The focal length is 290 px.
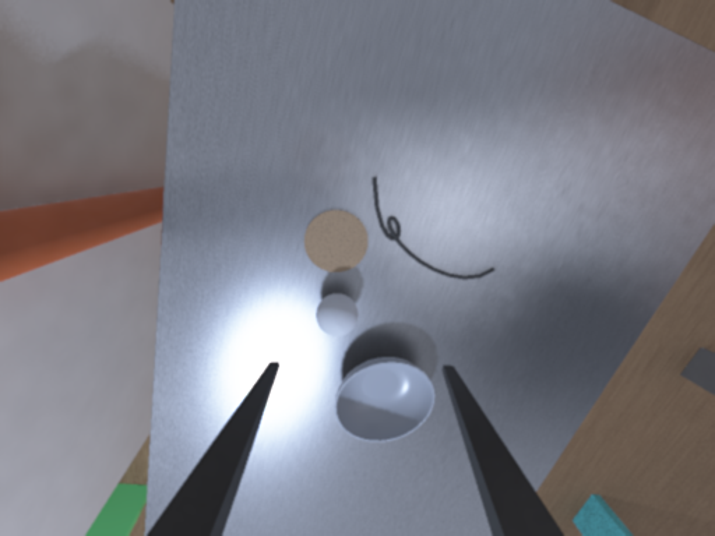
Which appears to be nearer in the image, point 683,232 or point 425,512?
point 683,232

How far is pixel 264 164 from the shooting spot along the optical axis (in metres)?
0.365

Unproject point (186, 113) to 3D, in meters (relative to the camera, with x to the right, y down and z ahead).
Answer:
(-0.201, -0.181, 0.337)

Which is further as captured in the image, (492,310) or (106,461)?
(106,461)

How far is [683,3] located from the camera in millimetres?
1082

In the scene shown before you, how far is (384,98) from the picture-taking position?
356mm

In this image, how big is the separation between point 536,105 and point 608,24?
117 mm

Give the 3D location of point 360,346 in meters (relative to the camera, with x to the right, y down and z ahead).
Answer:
(0.006, 0.131, 0.477)

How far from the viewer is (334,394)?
1.657 ft

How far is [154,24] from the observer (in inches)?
27.81

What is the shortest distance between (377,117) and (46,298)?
717mm

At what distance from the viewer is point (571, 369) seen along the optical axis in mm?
550

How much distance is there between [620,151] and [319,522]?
34.59 inches

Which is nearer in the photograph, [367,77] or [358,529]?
[367,77]

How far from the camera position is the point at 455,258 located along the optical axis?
1.450ft

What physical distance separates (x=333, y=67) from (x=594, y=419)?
8.098 ft

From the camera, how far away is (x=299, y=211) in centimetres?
39.1

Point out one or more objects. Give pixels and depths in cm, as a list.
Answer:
- coaster (335,240): 40.6 cm
- bowl (383,399): 51.7 cm
- ball (337,314): 38.6 cm
